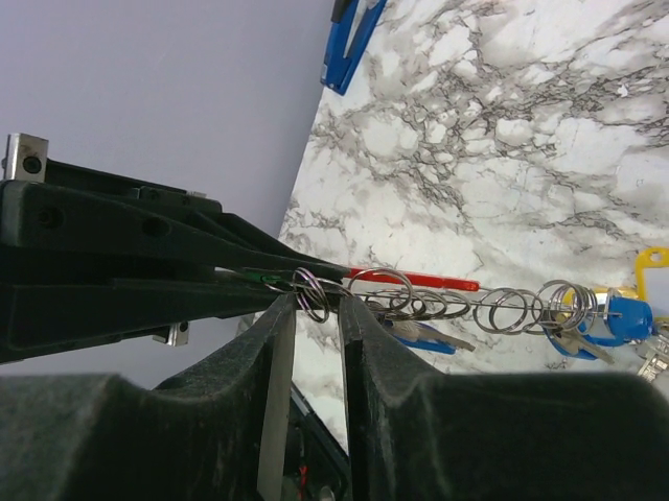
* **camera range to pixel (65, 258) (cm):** 14.2
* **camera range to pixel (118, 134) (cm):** 57.9
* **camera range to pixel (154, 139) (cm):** 60.2
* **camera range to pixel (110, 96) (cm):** 56.2
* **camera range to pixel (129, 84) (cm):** 56.8
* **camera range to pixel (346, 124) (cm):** 57.9
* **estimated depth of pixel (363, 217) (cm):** 50.5
